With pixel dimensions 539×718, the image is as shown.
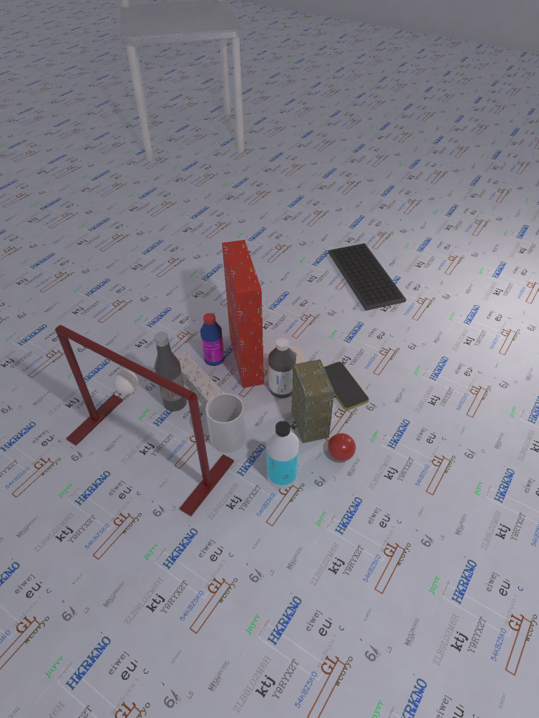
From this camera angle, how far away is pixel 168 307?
64.09 inches

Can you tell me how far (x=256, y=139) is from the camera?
2.380m

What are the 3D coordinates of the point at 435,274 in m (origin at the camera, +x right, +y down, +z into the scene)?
(0.522, -0.266, 1.723)

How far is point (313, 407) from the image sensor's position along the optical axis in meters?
1.199

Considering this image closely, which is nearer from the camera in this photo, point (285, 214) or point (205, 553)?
point (205, 553)

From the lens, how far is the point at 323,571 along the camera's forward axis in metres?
1.081

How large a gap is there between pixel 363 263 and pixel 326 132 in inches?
38.39

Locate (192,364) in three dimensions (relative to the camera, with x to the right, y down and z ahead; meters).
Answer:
(-0.198, 0.015, 1.409)

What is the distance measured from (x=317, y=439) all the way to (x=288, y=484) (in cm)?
14.5

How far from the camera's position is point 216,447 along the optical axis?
1.273 metres

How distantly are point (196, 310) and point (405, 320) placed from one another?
610 millimetres

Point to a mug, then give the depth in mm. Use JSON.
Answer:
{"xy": [229, 431], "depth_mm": 1215}

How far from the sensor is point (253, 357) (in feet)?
4.384

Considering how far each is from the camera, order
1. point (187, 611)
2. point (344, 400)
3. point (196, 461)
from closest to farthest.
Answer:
point (187, 611), point (196, 461), point (344, 400)

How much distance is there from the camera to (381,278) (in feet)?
5.525

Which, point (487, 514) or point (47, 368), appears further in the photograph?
point (47, 368)

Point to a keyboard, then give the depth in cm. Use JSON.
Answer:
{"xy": [366, 277], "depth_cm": 168.9}

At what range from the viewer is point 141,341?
153.1cm

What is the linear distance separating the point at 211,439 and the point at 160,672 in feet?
1.573
